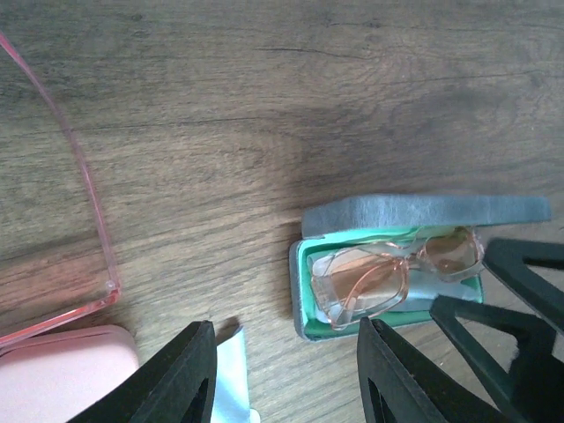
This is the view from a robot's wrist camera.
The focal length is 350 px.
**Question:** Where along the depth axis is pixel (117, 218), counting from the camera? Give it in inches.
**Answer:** The camera is 7.8in from pixel (117, 218).

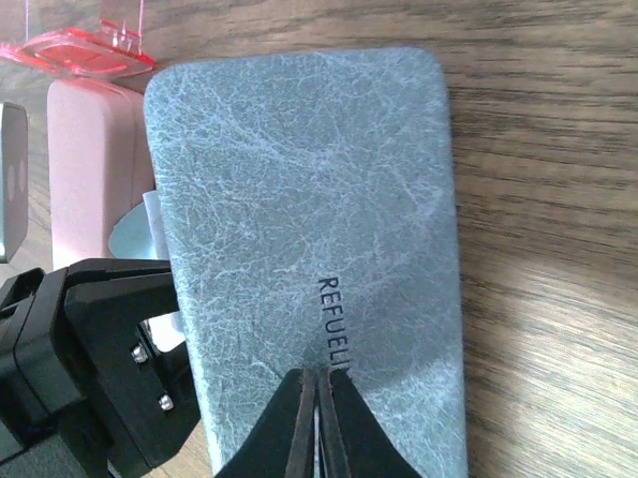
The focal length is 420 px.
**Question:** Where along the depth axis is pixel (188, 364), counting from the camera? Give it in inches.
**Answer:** The camera is 6.4in from pixel (188, 364).

